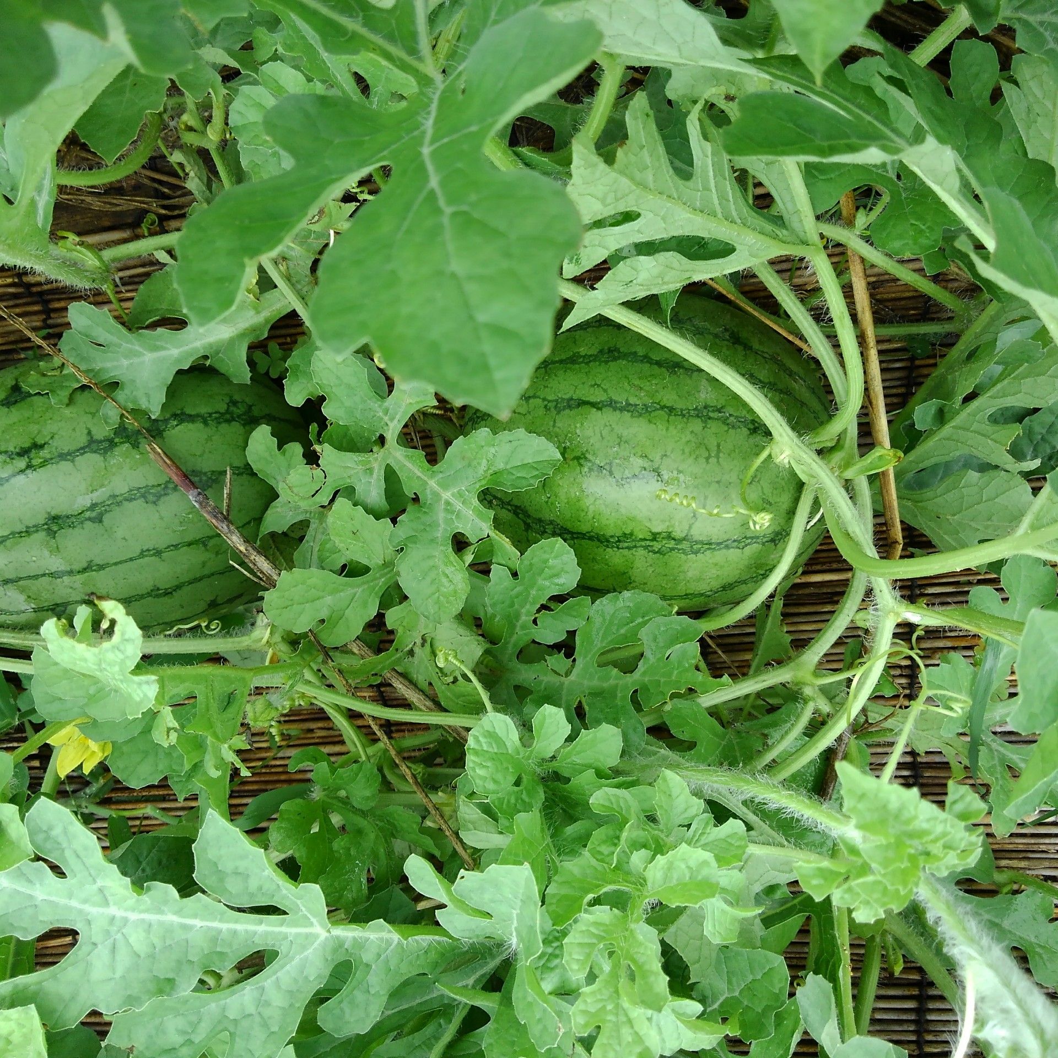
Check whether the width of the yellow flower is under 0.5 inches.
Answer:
nope
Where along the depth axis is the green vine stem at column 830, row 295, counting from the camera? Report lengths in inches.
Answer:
28.0 inches
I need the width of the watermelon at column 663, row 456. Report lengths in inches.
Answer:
7.6 inches
